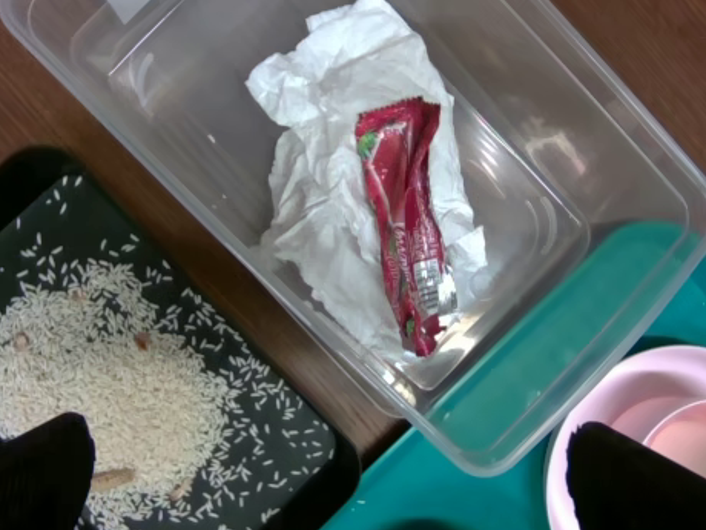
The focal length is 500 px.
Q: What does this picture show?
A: It shows a clear plastic container holding a crumpled white paper and a red wrapper, beside a black tray of rice grains and a pink dish on a teal surface, with two dark gripper fingers at the lower edges.
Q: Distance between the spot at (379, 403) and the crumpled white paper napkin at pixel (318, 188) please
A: approx. 14.9 centimeters
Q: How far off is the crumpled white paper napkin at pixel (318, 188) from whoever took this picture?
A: approx. 27.5 centimeters
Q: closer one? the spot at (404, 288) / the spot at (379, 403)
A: the spot at (404, 288)
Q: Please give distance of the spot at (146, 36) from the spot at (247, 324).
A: approx. 19.4 centimeters
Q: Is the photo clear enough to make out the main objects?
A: Yes, the main objects are clear enough to make out, though fine details look a little soft.
